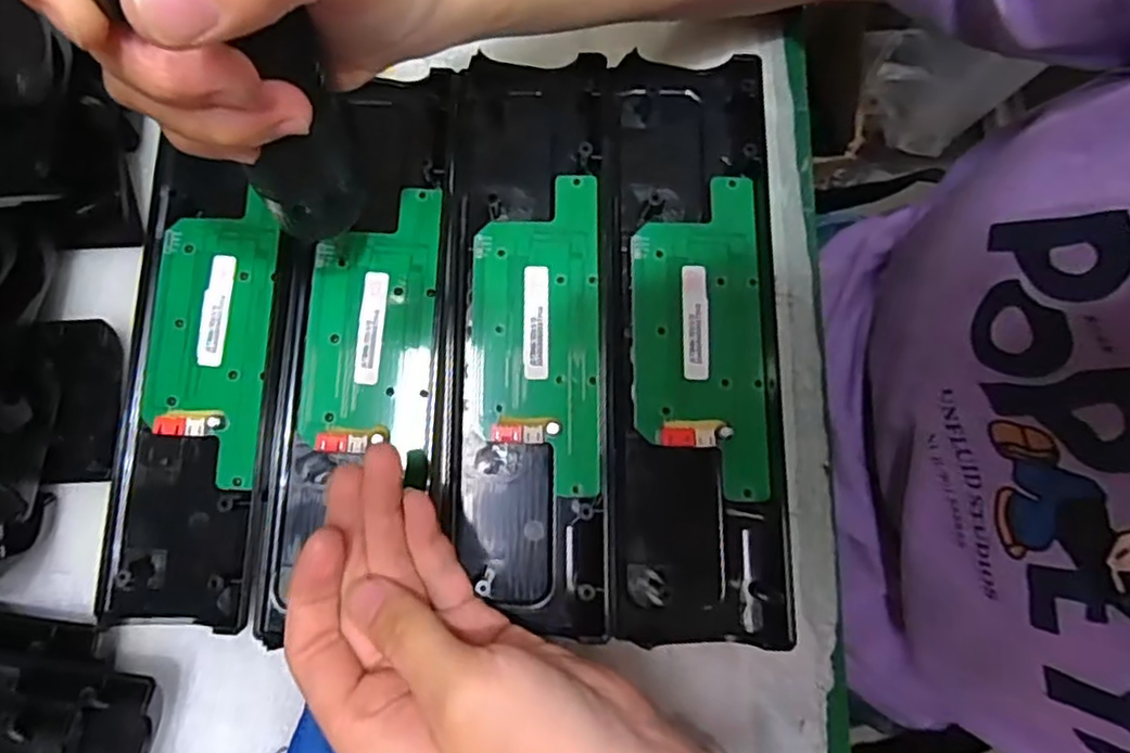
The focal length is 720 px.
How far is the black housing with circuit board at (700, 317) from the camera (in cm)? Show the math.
Edge pixels: (704, 72), (700, 641)
Actual span ≈ 23.8 cm
Span in pixels = sqrt((704 - 700)^2 + (641 - 72)^2) = 569 px
Distance from the camera = focal length * actual span / span in pixels = 720 * 23.8 / 569 = 30.1 cm
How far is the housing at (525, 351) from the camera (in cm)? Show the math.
Edge pixels: (525, 70), (525, 625)
Actual span ≈ 24.1 cm
Span in pixels = 625 - 70 = 555 px
Distance from the camera = focal length * actual span / span in pixels = 720 * 24.1 / 555 = 31.3 cm
